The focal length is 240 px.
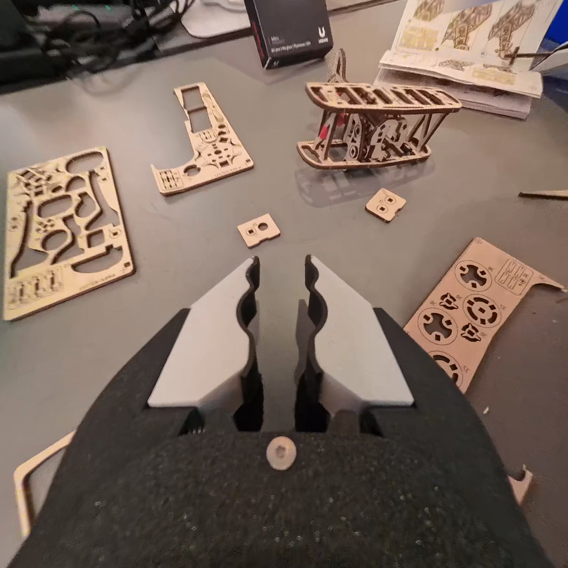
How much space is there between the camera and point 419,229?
0.653 ft

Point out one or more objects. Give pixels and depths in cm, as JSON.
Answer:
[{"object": "biplane", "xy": [371, 130], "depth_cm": 19.7}, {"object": "punched sheet", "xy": [63, 230], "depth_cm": 20.3}, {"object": "table", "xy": [159, 291], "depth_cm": 18.1}]

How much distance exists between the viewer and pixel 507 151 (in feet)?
0.774

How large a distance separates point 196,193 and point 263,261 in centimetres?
9.7

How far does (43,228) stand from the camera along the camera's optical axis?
0.670 feet

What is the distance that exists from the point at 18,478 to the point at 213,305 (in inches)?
6.03

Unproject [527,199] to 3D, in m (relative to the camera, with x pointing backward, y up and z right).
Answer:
(-0.209, 0.074, 0.211)

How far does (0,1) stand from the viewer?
0.274m

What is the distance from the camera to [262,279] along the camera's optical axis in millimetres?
183

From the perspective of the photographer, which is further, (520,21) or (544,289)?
(520,21)

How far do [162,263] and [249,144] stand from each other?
0.506ft

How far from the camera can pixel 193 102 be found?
286 mm

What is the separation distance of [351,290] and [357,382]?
4.6 cm

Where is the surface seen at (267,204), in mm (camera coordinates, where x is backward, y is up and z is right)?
(-216, 71, -14)

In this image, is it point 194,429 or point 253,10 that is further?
point 253,10

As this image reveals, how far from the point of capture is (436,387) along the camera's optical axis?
67mm

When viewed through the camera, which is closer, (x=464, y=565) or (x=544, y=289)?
(x=464, y=565)

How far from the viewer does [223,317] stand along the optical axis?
9.1 cm
